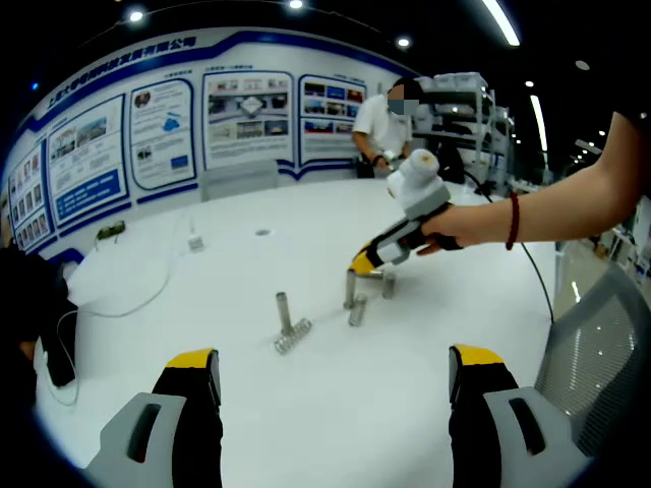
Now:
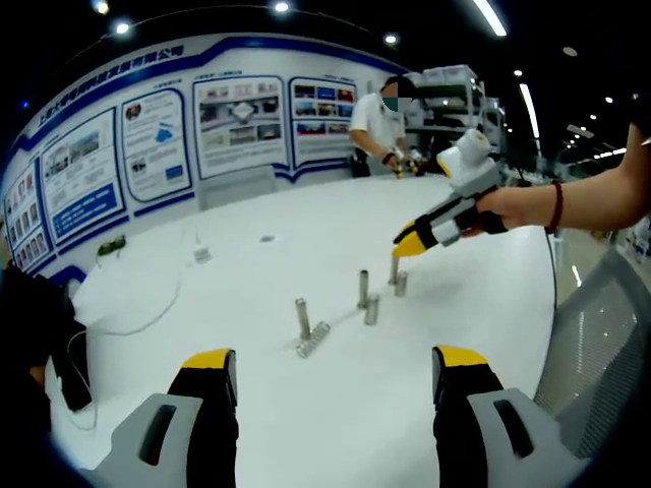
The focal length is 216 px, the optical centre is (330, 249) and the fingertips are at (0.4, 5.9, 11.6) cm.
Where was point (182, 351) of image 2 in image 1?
[168, 337]
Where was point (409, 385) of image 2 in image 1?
[395, 388]
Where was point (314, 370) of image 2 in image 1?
[297, 368]
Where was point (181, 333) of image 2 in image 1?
[168, 320]
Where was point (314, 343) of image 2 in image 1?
[294, 339]
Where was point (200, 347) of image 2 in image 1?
[185, 335]
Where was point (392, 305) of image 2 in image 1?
[379, 307]
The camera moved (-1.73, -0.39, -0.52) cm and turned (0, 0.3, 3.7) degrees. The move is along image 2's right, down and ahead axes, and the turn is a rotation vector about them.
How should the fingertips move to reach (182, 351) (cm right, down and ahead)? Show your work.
In image 1: (168, 337)
Lens distortion: too large to triangulate
Estimated depth ≈ 21.7 cm
Right of the camera ≈ -20.0 cm
Down from the camera ≈ 13.8 cm
From the fingertips = (right, down, depth) − fingertips = (-20.0, 13.8, 21.7) − (0.4, 5.9, 11.6) = (-20.4, 7.9, 10.1) cm
Between the fingers? no
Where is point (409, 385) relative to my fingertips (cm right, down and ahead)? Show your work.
In image 1: (395, 388)
Lens distortion: too large to triangulate
Estimated depth ≈ 17.7 cm
Right of the camera ≈ 8.0 cm
Down from the camera ≈ 13.9 cm
From the fingertips = (right, down, depth) − fingertips = (8.0, 13.9, 17.7) − (0.4, 5.9, 11.6) = (7.6, 8.0, 6.1) cm
Between the fingers? no
